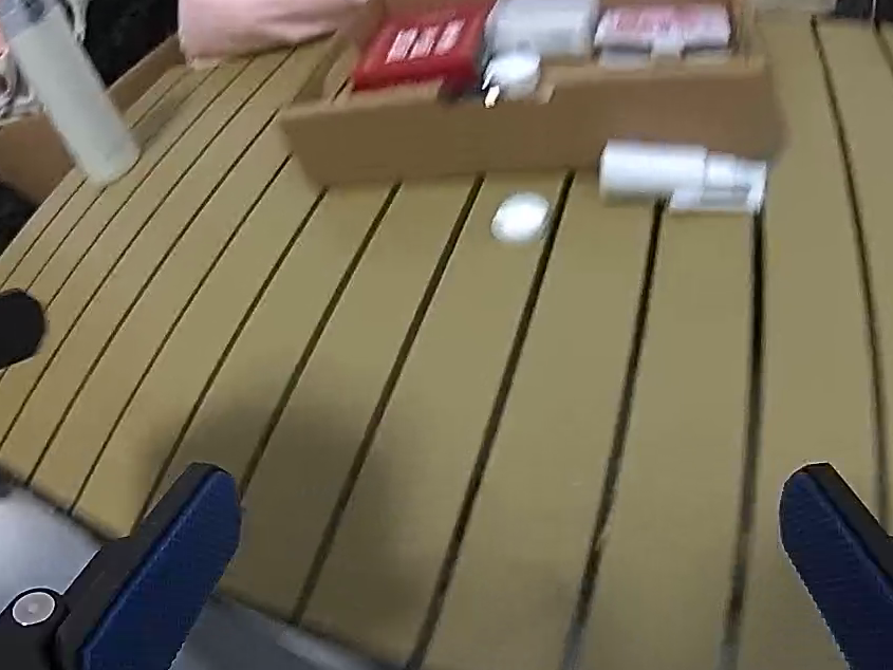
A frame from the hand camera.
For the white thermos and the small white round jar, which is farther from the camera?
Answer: The white thermos is deeper.
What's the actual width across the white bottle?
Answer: Around 1.4 in, I'd say.
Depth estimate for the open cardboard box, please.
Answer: Close to 14.6 in.
